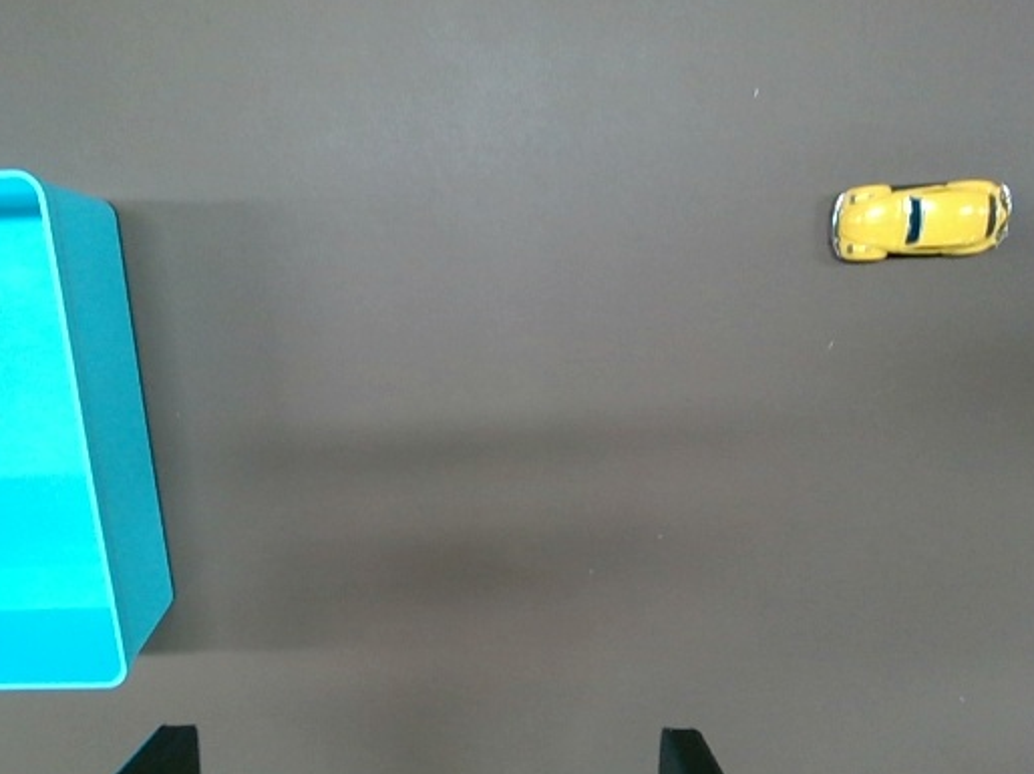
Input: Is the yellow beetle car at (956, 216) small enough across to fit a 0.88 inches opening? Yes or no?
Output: no
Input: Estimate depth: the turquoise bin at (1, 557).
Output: I'd estimate 58.7 centimetres.
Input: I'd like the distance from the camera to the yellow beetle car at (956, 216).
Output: Around 49.0 centimetres.
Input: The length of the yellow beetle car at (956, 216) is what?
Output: Approximately 11.0 centimetres.
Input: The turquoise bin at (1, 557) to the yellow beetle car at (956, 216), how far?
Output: Roughly 71.2 centimetres.
